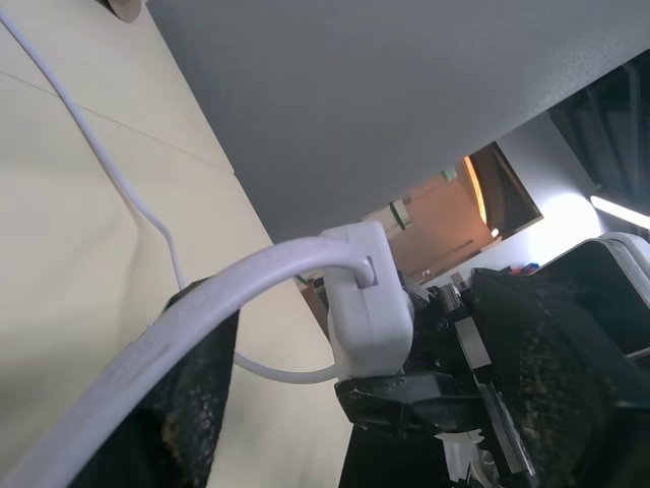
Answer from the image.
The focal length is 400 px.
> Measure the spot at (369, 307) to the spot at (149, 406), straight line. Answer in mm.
43 mm
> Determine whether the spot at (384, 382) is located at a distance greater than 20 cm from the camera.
Nope
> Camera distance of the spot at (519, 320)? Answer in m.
0.079 m
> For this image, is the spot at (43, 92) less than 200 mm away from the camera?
Nope
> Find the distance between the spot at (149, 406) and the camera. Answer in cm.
6.2 cm
